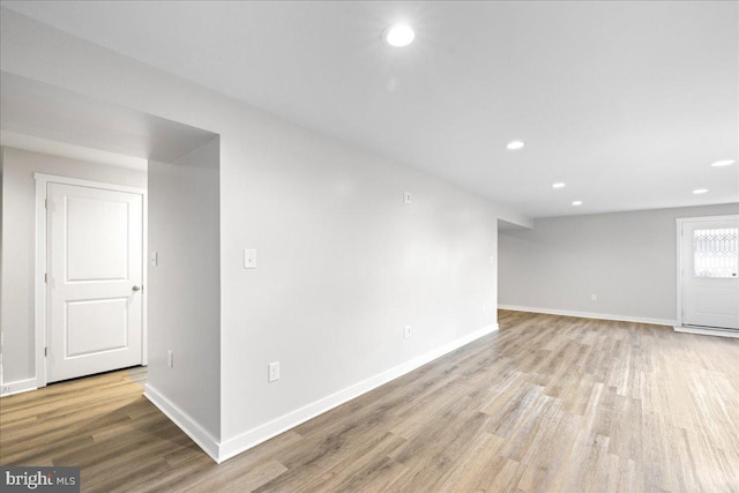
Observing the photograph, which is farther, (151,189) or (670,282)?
(670,282)

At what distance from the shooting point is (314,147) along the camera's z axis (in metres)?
2.56

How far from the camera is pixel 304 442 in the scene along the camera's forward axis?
84.4 inches

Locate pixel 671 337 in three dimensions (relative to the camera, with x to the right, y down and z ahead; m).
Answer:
(5.02, 1.52, 5.24)

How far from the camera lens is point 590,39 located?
149 centimetres

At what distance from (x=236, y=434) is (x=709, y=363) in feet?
17.8

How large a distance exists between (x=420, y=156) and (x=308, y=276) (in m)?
1.71

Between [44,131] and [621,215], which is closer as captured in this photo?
[44,131]

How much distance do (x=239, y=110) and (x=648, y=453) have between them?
350 centimetres

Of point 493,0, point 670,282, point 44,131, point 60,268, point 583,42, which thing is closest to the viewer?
point 493,0

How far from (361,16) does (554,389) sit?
3455mm

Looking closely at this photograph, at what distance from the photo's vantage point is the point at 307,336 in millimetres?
2482

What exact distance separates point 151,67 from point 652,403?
450 centimetres

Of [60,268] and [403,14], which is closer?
[403,14]

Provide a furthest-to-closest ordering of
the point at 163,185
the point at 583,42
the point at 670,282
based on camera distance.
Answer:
the point at 670,282 > the point at 163,185 > the point at 583,42

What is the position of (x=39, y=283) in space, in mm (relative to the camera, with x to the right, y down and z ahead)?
(-3270, 367, 3127)

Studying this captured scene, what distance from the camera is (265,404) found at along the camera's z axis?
2205 millimetres

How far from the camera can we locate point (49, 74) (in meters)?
1.42

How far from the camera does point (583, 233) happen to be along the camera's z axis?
23.4 feet

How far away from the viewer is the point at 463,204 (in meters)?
4.66

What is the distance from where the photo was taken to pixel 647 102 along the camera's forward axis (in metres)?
2.07

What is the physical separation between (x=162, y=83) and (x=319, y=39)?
96 cm

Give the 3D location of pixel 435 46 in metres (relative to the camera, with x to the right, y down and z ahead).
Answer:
(0.33, -0.98, 1.54)
